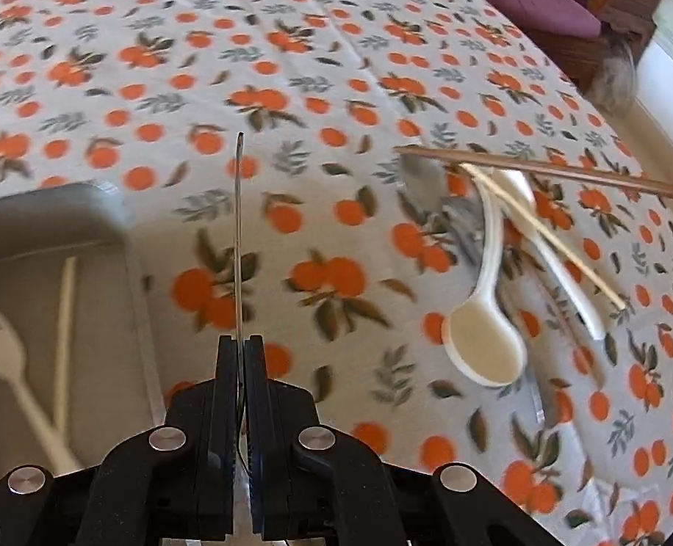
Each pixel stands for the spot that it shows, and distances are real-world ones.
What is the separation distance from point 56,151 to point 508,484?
0.369m

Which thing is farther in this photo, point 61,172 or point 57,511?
point 61,172

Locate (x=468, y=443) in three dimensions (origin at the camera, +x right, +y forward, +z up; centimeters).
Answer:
(7.8, 23.6, -9.6)

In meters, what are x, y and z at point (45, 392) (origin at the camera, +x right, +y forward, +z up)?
(-0.146, 0.193, -0.066)

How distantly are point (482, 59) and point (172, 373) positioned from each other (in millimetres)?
452

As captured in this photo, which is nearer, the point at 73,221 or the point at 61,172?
the point at 73,221

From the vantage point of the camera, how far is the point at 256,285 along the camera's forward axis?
0.255 metres

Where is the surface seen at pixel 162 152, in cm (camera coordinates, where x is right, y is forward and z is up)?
(-11.9, 28.9, 8.4)

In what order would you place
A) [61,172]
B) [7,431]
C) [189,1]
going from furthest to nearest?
[189,1] → [61,172] → [7,431]

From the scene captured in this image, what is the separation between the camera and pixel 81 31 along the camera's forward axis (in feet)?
1.139

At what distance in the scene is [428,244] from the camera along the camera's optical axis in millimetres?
298

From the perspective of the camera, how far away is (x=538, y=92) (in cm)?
44.6

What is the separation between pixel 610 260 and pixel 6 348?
434 mm

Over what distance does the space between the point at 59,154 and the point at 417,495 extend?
312 millimetres

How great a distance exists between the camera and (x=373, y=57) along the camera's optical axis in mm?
402

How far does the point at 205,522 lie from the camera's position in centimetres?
6.5

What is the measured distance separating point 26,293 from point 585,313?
36.6 centimetres

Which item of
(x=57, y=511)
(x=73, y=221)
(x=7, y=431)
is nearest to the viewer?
(x=57, y=511)

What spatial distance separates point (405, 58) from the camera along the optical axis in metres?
0.414

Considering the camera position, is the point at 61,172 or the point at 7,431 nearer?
the point at 7,431

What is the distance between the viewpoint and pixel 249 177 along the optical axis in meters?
0.294

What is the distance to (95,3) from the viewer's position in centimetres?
37.8

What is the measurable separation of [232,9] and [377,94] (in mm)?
187
